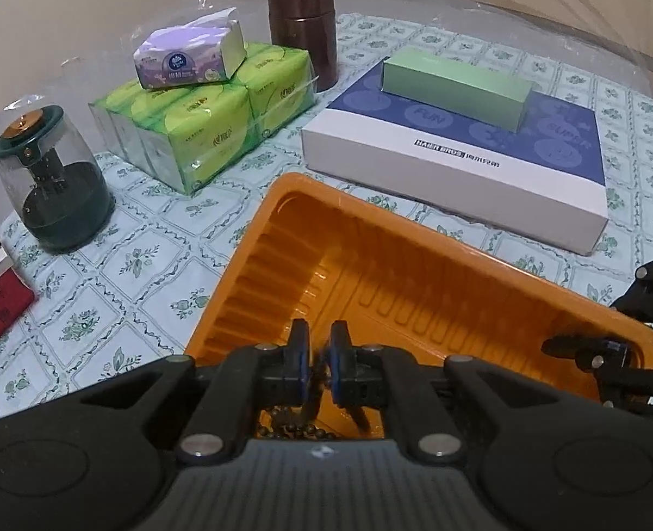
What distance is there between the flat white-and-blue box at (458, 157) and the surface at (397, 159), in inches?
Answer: about 2.5 in
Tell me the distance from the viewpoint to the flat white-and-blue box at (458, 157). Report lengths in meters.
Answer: about 0.397 m
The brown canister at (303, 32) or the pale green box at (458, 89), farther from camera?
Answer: the brown canister
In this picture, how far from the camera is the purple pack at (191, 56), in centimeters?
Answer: about 44.5 cm
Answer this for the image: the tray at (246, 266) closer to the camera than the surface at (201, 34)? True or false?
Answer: true
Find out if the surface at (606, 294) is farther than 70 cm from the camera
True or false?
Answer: false
